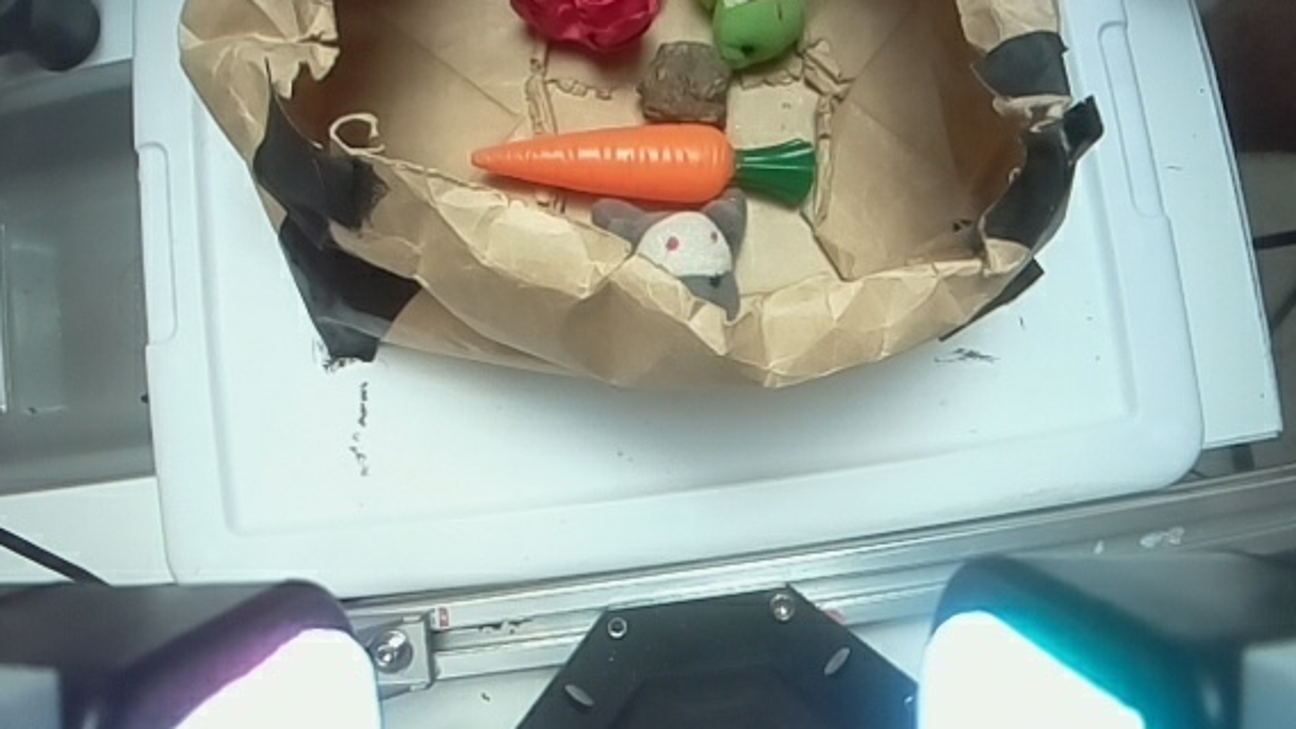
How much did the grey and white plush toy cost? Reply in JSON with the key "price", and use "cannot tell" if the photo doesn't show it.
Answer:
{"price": "cannot tell"}
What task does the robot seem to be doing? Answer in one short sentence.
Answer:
It seems to be picking items out of a bag or putting them into it.
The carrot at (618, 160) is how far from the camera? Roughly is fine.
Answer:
11 inches
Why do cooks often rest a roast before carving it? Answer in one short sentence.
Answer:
Resting helps the meat keep more of its juices when it is cut.
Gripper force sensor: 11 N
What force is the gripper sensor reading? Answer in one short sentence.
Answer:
The gripper force sensor reads 11 N.
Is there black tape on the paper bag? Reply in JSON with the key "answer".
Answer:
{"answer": "yes"}
